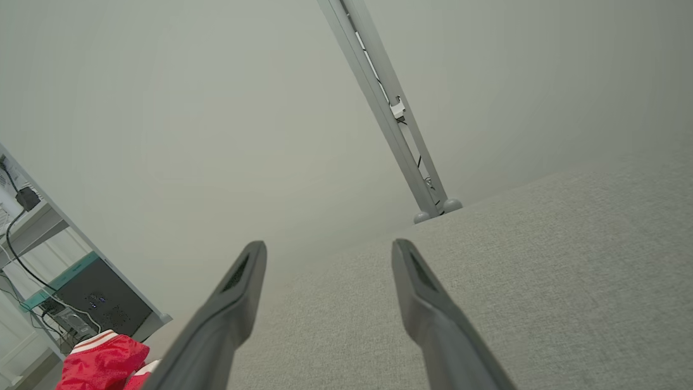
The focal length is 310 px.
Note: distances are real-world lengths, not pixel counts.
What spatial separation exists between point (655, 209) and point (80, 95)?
3.431 feet

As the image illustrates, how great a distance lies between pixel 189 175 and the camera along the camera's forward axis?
0.77 metres

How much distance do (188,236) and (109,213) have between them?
25.6 cm

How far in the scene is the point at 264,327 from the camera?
394mm

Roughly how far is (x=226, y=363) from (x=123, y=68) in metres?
0.83

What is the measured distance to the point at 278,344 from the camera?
1.147ft

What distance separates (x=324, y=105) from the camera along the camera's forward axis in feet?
2.15

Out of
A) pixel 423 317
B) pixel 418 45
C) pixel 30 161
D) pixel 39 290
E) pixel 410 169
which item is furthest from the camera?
pixel 39 290

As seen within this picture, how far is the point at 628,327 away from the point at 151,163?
89.8 cm

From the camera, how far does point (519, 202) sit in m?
0.39

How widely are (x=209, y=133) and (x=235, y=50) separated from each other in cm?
19.8

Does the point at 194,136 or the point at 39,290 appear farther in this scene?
the point at 39,290

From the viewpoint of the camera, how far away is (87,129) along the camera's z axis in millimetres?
744

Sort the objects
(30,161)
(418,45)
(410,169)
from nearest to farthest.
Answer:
(418,45), (410,169), (30,161)

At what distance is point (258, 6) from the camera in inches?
23.07

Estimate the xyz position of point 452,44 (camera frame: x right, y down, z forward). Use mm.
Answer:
(196, -278, 586)

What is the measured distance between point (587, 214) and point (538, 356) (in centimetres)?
16.7

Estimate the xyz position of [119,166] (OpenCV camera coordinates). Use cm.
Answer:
(-60.1, -7.7, 78.0)

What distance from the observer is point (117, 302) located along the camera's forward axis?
124.5 centimetres

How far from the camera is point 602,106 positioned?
592 millimetres

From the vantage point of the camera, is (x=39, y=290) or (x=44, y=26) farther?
(x=39, y=290)

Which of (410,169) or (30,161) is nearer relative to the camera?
(410,169)

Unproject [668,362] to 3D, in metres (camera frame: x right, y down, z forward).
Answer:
(0.178, 0.093, 0.173)
